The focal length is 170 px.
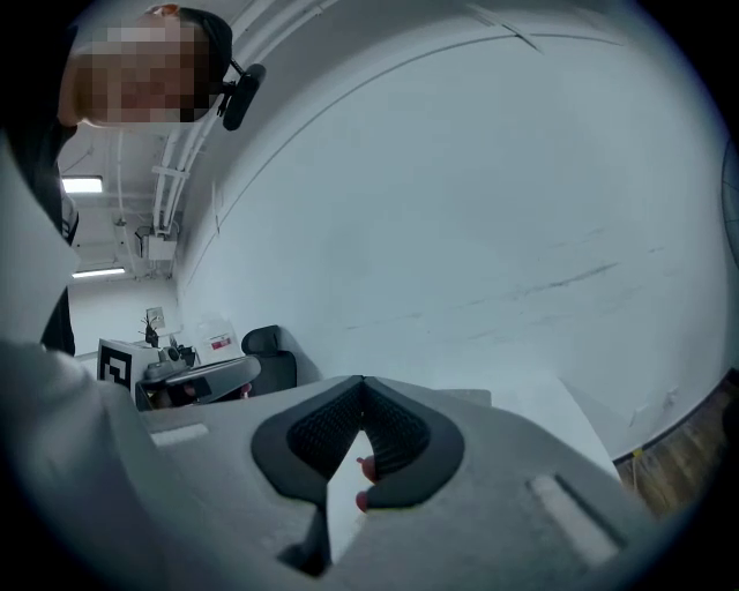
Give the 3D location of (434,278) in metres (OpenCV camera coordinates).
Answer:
(0.213, -0.043, 0.529)

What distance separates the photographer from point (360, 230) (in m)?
0.617

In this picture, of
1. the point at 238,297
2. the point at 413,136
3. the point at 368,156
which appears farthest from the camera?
the point at 238,297

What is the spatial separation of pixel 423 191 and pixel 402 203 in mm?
79

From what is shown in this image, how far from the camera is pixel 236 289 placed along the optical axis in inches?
45.06

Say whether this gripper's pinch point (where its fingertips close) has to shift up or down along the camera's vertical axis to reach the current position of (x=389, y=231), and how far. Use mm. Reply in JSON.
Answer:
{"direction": "up", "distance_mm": 260}

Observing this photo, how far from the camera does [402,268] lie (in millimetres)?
572

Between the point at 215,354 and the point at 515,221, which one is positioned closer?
the point at 515,221

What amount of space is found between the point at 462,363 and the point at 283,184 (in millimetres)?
1116

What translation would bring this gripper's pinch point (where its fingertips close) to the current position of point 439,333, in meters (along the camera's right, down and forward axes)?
(0.245, 0.081, 0.438)

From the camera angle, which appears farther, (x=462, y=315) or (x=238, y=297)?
(x=238, y=297)

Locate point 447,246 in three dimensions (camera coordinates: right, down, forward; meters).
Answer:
(0.245, -0.140, 0.497)

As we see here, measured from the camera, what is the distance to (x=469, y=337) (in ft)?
1.640

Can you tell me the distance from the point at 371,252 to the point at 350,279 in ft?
0.447

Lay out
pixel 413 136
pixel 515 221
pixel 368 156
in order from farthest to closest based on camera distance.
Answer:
1. pixel 368 156
2. pixel 413 136
3. pixel 515 221

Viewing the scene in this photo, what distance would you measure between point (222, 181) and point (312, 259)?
1.376 m

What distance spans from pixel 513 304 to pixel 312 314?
0.785 meters

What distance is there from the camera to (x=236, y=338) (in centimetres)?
131.0

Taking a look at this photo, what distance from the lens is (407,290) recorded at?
57.7 cm

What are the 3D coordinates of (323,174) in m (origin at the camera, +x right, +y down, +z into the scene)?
(-0.184, -0.499, 0.649)

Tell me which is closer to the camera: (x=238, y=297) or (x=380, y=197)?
(x=380, y=197)

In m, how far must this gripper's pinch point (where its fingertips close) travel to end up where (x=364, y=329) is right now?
0.577

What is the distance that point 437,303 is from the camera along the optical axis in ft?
1.762

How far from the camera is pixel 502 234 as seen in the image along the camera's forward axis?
1.365 ft

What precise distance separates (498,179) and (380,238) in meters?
0.421

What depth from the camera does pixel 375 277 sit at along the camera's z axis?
24.48 inches

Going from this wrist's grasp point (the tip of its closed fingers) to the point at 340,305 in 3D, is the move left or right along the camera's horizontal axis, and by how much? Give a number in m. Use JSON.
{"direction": "left", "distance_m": 0.105}
